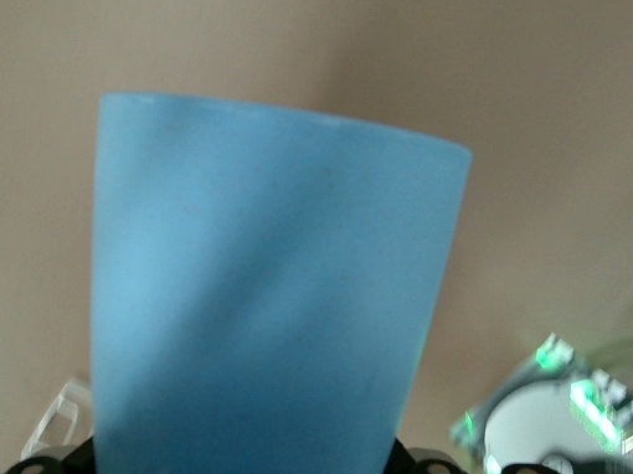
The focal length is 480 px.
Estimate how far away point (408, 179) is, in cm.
8.6
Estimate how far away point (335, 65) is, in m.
0.456
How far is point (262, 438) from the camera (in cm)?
9.4
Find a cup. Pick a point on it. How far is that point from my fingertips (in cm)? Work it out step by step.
Where the fingertips would meet: pixel (251, 410), depth ≈ 16.4 cm
Cup: pixel (267, 323), depth ≈ 8.9 cm
Forward = object depth - fingertip depth = 8.9 - 16.4 = -7.5 cm
Right of the fingertips ≈ 0.8 cm
Down from the fingertips ≈ -4.5 cm
Distance = √(forward² + right² + down²) = √((-7.5)² + 0.8² + (-4.5)²) = 8.8 cm
